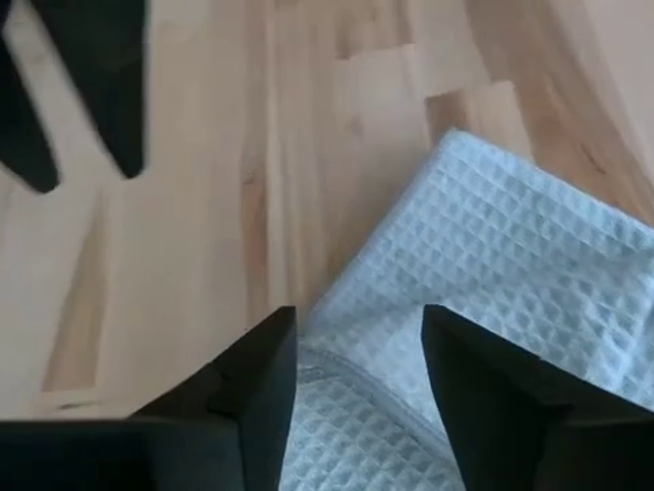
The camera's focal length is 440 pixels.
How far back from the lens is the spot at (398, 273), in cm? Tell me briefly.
Looking through the camera, the spot at (398, 273) is about 20 centimetres away.

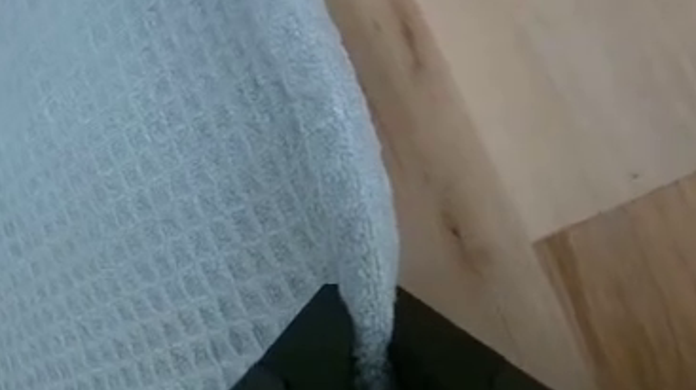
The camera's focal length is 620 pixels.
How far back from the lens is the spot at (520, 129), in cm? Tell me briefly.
Looking through the camera, the spot at (520, 129) is about 10 centimetres away.

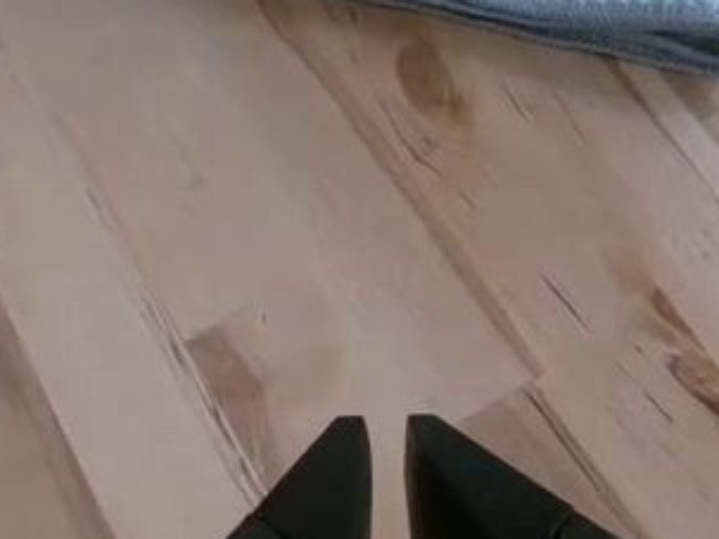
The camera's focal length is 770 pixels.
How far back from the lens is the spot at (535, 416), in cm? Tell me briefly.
Looking through the camera, the spot at (535, 416) is about 22 centimetres away.

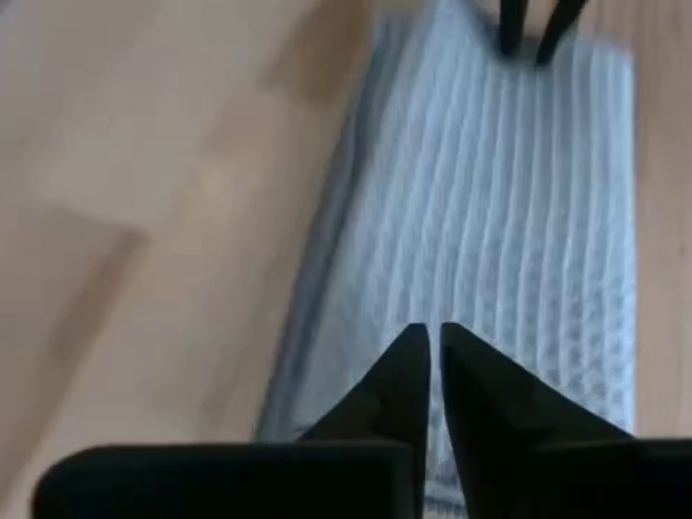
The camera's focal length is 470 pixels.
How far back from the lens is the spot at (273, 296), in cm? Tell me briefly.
Looking through the camera, the spot at (273, 296) is about 16 centimetres away.

